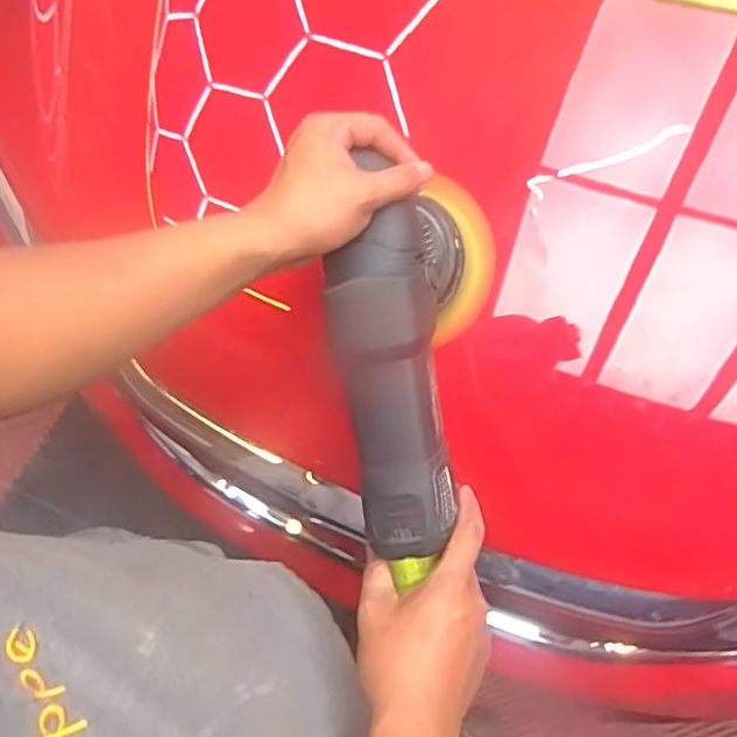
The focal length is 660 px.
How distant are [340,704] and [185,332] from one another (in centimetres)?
58.8

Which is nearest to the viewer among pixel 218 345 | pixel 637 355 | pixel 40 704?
pixel 40 704

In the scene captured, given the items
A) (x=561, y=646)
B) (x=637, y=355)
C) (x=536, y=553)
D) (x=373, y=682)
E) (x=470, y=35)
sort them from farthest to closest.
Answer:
(x=470, y=35), (x=637, y=355), (x=561, y=646), (x=536, y=553), (x=373, y=682)

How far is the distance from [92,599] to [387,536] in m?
0.20

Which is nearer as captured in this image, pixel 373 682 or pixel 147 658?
pixel 147 658

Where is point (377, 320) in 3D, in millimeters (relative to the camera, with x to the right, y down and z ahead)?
(8, -35, 461)

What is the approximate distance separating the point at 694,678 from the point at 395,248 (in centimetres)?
58.6

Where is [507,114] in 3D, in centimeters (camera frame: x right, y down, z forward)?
(33.3, -60.5, 151.9)

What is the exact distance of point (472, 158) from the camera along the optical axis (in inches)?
63.31

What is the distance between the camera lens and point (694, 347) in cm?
126.2

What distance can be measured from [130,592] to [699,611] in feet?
1.65

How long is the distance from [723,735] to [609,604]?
30.40 inches

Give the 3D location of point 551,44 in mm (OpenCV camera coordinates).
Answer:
(411, -723, 1415)

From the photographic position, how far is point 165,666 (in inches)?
13.23

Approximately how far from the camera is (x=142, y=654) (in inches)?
13.02

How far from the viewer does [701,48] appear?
1263 mm

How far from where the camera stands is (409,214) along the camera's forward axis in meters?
0.47

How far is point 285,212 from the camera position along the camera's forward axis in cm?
44.5

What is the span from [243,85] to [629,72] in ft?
3.12

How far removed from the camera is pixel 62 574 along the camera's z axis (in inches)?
13.01

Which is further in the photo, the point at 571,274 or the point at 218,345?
the point at 571,274

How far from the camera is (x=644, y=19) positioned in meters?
1.29
